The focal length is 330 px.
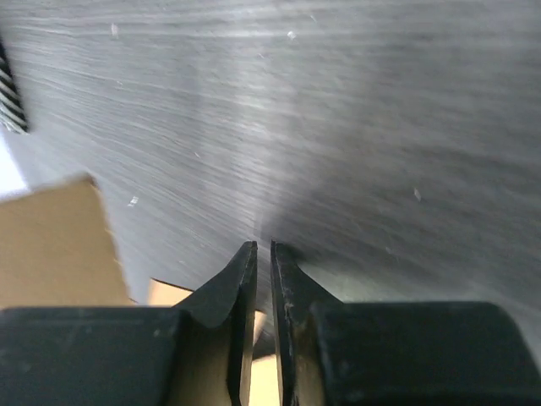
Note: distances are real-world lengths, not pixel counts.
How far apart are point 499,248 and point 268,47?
8.8 centimetres

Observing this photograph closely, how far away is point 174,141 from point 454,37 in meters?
0.133

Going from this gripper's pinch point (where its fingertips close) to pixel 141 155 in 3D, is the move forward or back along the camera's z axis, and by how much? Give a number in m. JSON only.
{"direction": "forward", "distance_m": 0.054}

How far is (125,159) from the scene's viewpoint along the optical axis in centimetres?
22.4

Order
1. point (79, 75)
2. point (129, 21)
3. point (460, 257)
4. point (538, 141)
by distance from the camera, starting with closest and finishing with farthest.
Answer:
1. point (538, 141)
2. point (460, 257)
3. point (129, 21)
4. point (79, 75)

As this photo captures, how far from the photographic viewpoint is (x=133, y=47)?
15.8cm

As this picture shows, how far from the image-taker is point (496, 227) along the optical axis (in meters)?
0.082

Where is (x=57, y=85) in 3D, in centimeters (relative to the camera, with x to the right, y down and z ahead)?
(-16.0, -9.3, 25.2)

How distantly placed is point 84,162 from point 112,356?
30.1cm

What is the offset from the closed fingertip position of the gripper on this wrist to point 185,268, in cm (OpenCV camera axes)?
(-5.5, 2.6, 8.9)

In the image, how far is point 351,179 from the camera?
0.349 feet

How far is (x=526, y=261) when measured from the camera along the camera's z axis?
3.18 inches

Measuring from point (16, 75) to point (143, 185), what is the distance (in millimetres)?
215

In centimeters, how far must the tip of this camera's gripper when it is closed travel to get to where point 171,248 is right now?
11.1

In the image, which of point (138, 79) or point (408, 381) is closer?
point (408, 381)

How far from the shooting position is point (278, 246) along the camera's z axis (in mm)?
134

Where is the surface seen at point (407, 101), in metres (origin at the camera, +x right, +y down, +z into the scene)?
(0.036, -0.027, 0.084)

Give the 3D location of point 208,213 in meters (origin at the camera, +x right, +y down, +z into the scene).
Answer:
(-0.031, 0.004, 0.179)

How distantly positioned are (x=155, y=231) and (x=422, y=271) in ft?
0.634

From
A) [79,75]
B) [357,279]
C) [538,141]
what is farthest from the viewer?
[79,75]

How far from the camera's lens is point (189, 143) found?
6.33 inches

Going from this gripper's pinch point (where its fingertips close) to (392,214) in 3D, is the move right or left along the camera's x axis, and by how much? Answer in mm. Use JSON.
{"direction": "right", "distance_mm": 41}

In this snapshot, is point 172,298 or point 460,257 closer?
point 460,257

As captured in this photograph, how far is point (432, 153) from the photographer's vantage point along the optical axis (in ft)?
0.279

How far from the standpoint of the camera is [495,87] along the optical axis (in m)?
0.070

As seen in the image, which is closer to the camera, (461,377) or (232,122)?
(461,377)

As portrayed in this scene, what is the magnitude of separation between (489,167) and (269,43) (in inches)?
2.84
